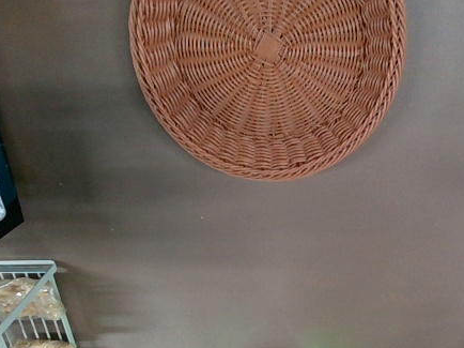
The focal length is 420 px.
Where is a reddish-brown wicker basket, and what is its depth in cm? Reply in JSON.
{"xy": [268, 65], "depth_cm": 48.7}
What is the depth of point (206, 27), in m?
0.468
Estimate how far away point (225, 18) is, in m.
0.465
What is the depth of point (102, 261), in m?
0.633
